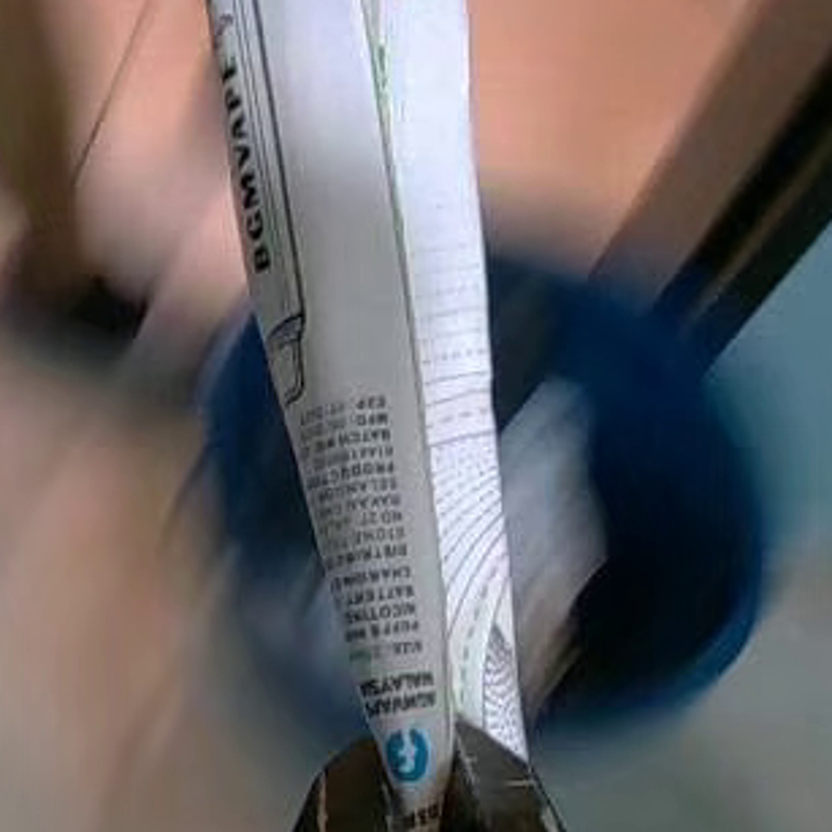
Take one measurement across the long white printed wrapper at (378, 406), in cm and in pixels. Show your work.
True size ≈ 1.8 cm
Edges: (285, 415), (490, 396)
Size in the image = √((490 - 285)² + (415 - 396)²) = 206 px
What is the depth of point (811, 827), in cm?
76.1
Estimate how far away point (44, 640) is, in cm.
74.3
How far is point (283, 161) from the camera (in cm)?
8.8
